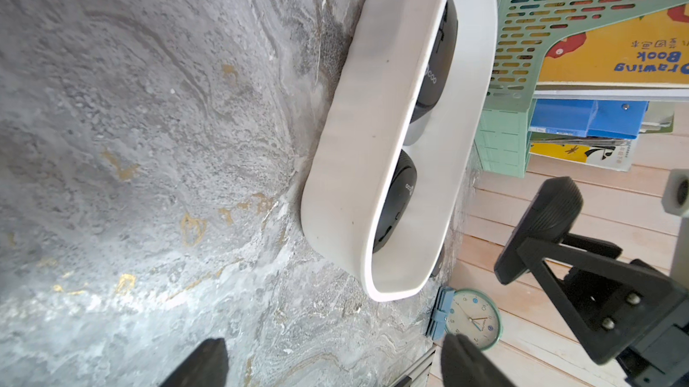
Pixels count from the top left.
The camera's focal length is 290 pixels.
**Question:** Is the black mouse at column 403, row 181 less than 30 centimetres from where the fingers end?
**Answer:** Yep

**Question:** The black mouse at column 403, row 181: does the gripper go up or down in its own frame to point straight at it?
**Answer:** Down

